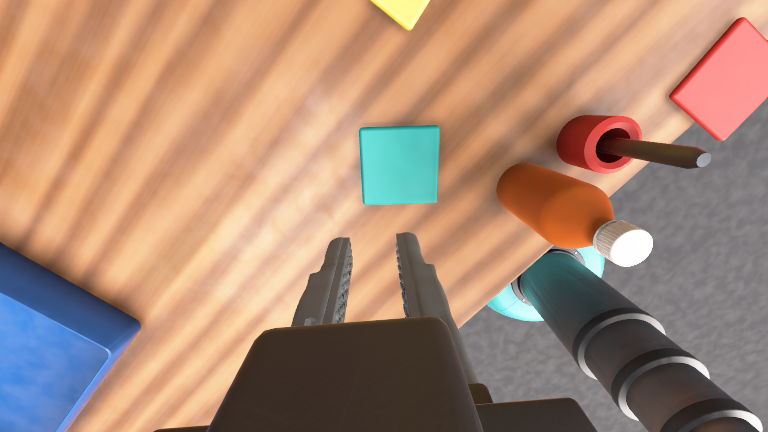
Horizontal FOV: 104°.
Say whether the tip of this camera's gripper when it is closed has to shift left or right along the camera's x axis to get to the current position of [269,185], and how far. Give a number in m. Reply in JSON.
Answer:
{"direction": "left", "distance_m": 0.130}

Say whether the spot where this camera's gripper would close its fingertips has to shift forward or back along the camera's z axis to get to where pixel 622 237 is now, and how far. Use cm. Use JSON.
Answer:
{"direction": "forward", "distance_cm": 2.9}

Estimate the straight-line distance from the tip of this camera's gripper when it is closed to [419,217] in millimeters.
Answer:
210

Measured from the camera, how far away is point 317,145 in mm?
341

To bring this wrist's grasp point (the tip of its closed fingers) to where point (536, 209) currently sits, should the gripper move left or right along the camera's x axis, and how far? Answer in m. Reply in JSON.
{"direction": "right", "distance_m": 0.141}

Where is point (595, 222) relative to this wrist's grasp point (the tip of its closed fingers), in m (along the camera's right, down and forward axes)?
(0.163, -0.013, 0.056)

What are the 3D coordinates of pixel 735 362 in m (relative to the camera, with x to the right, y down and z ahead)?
(1.677, 0.699, 1.429)

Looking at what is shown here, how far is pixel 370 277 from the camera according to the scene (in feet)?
1.31

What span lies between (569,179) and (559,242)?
0.06 m

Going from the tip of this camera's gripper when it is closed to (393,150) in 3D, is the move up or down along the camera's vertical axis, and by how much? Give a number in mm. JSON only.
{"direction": "up", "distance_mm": 91}

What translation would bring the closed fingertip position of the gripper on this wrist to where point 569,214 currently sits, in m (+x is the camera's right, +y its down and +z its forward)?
(0.153, -0.019, 0.070)

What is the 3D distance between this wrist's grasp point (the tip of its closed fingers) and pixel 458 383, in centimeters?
13.2

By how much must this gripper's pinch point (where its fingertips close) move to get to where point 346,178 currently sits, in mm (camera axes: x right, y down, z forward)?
(-39, -63, 186)

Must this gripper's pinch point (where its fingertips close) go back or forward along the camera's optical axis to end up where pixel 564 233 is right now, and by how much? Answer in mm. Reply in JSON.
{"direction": "forward", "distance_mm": 76}

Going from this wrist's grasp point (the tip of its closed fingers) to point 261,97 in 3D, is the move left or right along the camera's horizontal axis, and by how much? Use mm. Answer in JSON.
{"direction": "left", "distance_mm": 126}

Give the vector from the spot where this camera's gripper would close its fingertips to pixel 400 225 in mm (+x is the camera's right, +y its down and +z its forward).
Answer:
(26, -6, 207)

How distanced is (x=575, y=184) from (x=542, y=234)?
0.162 feet

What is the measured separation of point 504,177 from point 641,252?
0.526ft

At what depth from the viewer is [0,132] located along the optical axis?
1.087 feet

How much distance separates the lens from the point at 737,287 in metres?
1.29
